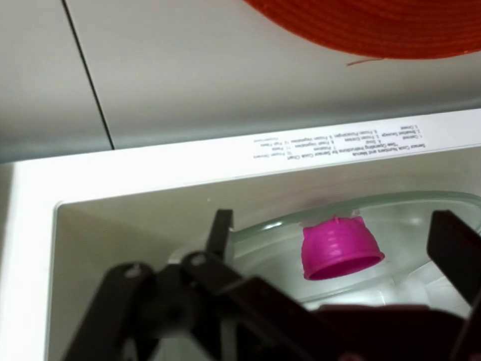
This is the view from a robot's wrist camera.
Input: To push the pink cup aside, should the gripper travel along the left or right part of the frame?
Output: Right
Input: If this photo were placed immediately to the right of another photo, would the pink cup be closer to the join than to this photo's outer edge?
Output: No
